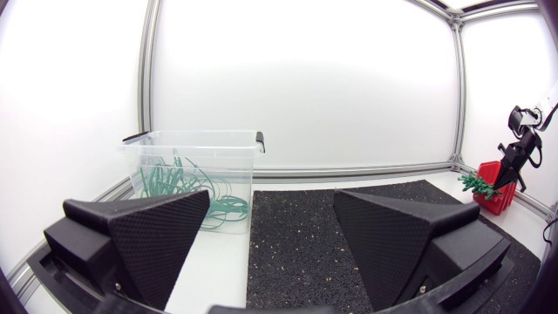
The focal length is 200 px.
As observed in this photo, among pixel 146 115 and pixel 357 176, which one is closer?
pixel 146 115

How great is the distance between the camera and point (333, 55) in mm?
583

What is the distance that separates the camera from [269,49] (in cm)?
57.2

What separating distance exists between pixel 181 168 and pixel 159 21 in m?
0.574

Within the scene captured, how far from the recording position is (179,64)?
0.565m

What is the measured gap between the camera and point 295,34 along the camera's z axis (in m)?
0.564

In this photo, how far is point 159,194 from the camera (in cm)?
32.2

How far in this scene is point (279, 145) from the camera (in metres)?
0.636

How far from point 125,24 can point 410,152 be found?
1.110 m

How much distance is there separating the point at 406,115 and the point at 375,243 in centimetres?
76.3

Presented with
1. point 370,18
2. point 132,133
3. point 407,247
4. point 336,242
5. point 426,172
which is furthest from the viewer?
point 426,172

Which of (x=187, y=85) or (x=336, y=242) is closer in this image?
(x=336, y=242)

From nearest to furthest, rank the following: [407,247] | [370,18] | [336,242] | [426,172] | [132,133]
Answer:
[407,247]
[336,242]
[132,133]
[370,18]
[426,172]

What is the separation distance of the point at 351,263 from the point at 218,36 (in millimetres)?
678

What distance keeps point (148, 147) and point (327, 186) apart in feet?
1.635

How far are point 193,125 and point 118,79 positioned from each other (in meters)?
0.291

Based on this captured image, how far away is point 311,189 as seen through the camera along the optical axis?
52.8 centimetres

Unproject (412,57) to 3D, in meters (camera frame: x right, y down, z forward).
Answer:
(0.571, -0.341, 0.589)

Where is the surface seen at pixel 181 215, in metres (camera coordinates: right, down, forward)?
(-0.041, 0.034, 0.081)

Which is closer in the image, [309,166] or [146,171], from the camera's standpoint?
[146,171]

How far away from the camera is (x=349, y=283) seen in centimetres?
20.8

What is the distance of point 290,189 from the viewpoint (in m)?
0.564

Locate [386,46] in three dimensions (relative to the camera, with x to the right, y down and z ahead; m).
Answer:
(0.430, -0.354, 0.579)
